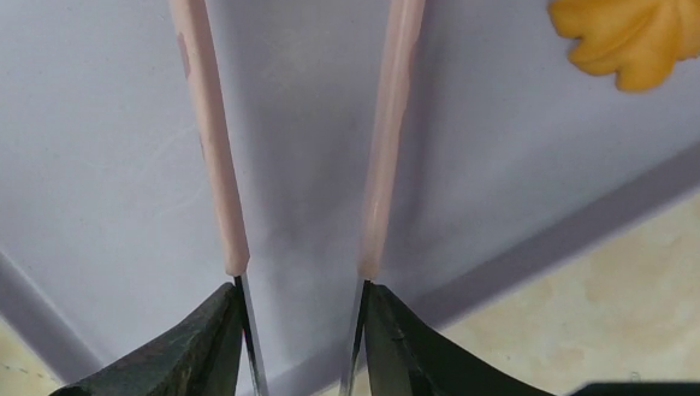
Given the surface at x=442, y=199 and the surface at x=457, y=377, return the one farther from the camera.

the surface at x=442, y=199

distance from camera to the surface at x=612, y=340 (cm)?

16.9 cm

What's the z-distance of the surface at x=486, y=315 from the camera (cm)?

16.9 cm

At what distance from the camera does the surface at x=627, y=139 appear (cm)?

14.8 cm

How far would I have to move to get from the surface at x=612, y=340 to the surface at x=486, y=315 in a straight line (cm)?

4.1 cm

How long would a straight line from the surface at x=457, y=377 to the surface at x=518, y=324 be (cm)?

9.7 cm

